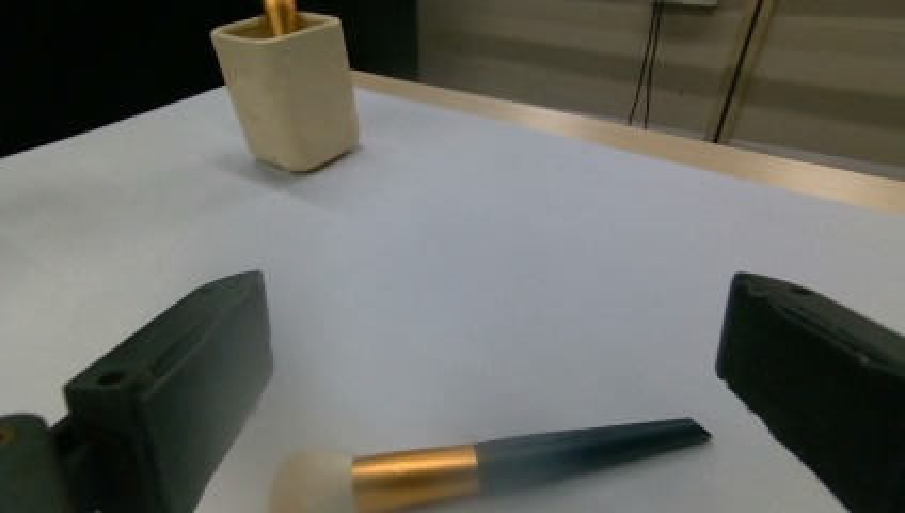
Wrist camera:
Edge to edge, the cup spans ten centimetres.
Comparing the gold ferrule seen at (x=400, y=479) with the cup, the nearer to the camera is the gold ferrule.
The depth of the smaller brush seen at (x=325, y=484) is sixteen centimetres.
